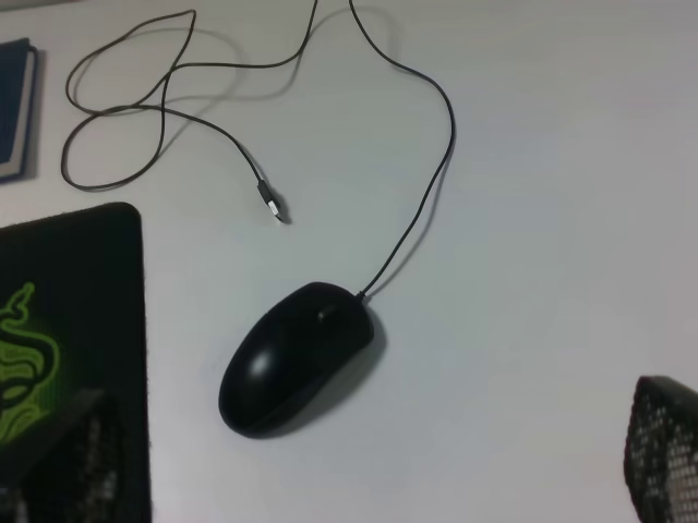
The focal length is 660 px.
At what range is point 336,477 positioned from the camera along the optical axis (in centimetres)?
40.3

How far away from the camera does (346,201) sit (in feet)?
1.641

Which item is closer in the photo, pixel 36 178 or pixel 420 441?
pixel 420 441

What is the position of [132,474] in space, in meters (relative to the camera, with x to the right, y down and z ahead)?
(-0.136, 0.132, 0.416)

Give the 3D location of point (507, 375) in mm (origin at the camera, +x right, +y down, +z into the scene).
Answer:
(99, 72, 424)

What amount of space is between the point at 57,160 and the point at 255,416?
29.2cm

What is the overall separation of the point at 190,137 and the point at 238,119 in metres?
0.042

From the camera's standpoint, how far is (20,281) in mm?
488

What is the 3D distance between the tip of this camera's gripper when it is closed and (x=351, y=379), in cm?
31.5

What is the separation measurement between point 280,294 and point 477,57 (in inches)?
10.45

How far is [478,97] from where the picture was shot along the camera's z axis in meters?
0.538

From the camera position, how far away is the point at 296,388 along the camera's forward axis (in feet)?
1.312

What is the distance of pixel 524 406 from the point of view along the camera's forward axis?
413 mm

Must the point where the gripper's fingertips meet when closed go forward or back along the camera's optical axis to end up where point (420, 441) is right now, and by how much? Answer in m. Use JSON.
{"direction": "forward", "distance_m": 0.288}

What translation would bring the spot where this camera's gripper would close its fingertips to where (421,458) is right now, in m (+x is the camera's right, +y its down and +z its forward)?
(0.040, 0.089, 0.284)

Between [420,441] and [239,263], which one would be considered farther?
[239,263]

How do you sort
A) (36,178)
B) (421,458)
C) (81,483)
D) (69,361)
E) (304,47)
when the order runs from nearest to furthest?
(81,483) → (421,458) → (69,361) → (36,178) → (304,47)

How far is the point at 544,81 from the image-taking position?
21.25 inches

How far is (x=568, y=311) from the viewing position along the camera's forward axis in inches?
17.36

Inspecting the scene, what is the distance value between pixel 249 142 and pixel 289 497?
27.8 cm

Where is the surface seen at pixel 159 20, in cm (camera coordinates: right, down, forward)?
(-17.6, -22.3, 61.7)

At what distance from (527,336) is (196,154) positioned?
0.961ft

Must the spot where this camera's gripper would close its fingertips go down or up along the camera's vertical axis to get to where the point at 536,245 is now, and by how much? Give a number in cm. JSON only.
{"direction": "up", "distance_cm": 4.2}

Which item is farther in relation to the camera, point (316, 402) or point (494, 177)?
point (494, 177)

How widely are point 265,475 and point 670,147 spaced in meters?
0.371

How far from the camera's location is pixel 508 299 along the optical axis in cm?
44.9

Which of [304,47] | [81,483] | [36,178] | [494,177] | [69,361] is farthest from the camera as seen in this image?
[304,47]
